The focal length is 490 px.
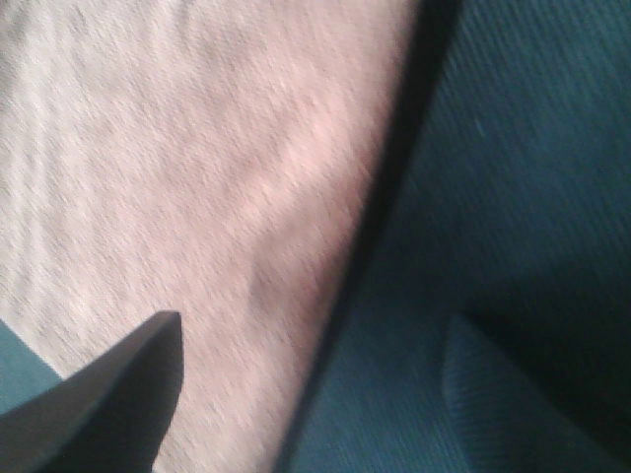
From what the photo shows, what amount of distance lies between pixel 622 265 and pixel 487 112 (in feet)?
0.13

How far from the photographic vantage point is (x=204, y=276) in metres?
0.14

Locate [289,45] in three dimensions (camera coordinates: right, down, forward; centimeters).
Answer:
(-0.6, -4.2, 12.0)

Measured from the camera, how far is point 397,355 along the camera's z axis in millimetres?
121

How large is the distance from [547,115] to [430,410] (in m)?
0.07

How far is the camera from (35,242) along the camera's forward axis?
0.18 m

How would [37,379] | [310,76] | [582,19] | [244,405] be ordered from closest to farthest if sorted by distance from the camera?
1. [582,19]
2. [310,76]
3. [244,405]
4. [37,379]

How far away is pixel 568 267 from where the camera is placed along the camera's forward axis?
0.10m

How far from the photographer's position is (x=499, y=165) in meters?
0.10

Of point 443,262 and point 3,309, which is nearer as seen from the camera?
point 443,262

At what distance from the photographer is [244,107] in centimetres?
12.9

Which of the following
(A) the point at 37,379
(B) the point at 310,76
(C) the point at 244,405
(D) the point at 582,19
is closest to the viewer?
(D) the point at 582,19

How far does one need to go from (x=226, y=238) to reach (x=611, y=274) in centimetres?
9.3

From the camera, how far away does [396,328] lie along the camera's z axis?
0.12m

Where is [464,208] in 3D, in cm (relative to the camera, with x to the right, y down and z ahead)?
(3.3, -0.2, 10.9)

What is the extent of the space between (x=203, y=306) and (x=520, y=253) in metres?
0.09

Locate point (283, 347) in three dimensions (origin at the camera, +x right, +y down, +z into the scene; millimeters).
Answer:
(-9, 35, 136)

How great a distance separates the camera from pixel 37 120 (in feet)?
0.55

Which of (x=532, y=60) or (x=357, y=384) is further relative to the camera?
(x=357, y=384)

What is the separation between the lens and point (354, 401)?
5.07 inches

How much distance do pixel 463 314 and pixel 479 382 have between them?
0.052 ft

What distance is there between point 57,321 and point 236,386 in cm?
8.2

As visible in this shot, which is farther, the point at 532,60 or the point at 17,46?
the point at 17,46
